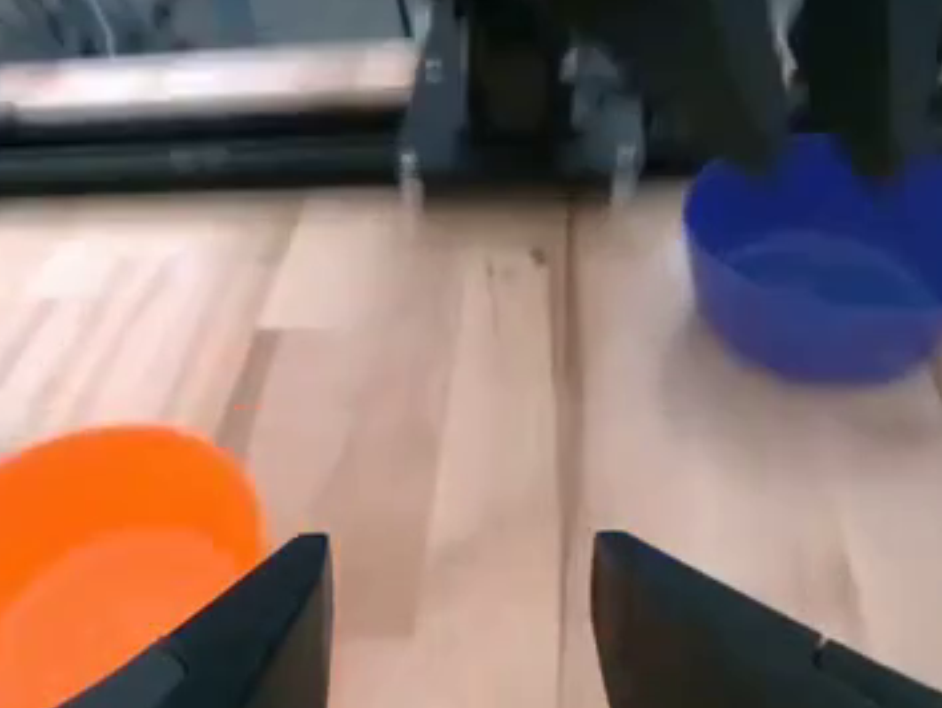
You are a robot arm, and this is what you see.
> What's the sideways correction so the jaws line up with the orange bowl @ (83, 549) (cm)?
left: 12.1 cm
> Is the blue bowl @ (847, 264) on the left or right of the gripper as seen in the photo?
right
> How far ahead along the tool axis is the blue bowl @ (847, 264) from the TCP (cm)?
28.4 cm
